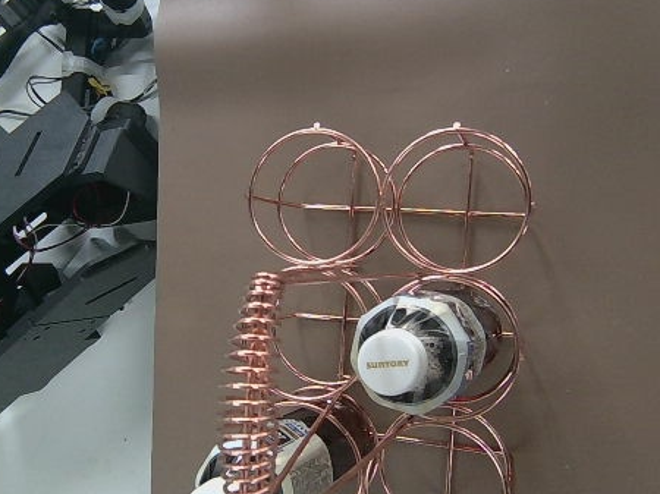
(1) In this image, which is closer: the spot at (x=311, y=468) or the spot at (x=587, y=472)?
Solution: The spot at (x=311, y=468)
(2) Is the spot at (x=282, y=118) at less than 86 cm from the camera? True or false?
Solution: True
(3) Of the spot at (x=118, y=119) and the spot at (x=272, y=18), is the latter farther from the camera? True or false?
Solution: False
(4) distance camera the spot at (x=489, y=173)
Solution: About 51.6 cm
